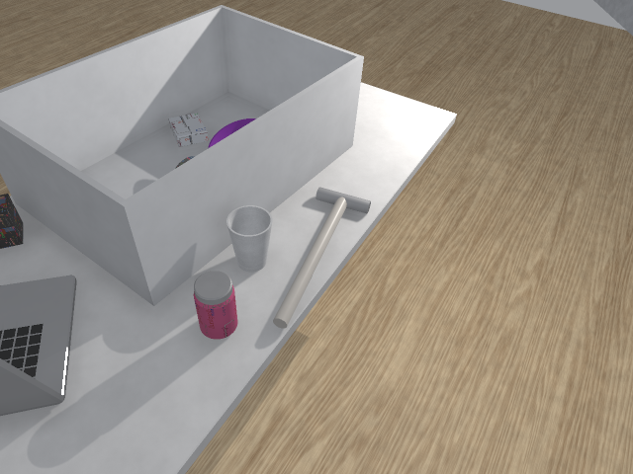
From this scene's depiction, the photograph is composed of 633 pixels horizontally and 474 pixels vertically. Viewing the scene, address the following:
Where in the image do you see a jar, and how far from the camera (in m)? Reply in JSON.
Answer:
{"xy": [216, 304], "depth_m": 0.708}

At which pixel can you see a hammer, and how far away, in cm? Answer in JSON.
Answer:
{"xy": [317, 249], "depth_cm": 88.4}

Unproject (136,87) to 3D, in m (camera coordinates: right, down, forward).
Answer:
(-0.387, -0.323, 1.058)

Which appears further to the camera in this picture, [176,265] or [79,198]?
[176,265]

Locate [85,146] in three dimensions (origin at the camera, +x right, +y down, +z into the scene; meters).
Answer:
(-0.481, -0.188, 1.020)

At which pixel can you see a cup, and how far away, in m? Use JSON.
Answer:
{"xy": [250, 245], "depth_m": 0.810}

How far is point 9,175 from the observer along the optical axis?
881 millimetres

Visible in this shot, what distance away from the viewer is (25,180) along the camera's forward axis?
0.842 metres

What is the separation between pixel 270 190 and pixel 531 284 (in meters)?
1.583

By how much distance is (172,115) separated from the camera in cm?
117.9

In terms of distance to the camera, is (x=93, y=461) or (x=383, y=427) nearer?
(x=93, y=461)

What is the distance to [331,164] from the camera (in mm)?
1107

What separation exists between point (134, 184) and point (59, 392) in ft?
1.537

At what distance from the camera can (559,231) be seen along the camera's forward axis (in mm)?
2369

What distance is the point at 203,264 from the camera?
0.870m

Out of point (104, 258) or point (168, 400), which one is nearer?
point (168, 400)

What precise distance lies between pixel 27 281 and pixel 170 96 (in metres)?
0.542

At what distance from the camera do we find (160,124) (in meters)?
1.163

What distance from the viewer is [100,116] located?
1.016 m

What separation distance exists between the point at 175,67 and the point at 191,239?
0.514 meters
